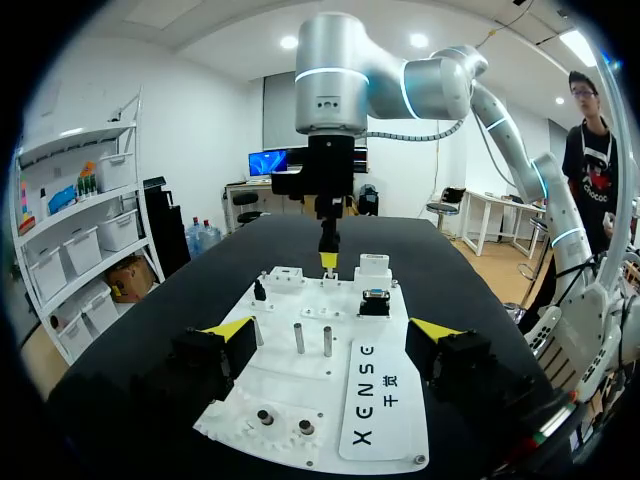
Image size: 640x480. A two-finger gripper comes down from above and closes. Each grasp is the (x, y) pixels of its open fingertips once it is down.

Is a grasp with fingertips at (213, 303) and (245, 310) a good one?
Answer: No

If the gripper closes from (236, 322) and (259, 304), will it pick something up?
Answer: No

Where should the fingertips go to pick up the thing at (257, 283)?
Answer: [[249, 298], [275, 300]]

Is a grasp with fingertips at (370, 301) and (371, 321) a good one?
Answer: Yes

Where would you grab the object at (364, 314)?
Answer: [[353, 310], [394, 310]]

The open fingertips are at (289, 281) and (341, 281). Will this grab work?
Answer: No

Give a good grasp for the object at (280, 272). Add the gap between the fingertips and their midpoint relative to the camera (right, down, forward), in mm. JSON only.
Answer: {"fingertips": [[266, 278], [314, 281]], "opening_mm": 89, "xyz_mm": [-70, 62, 363]}

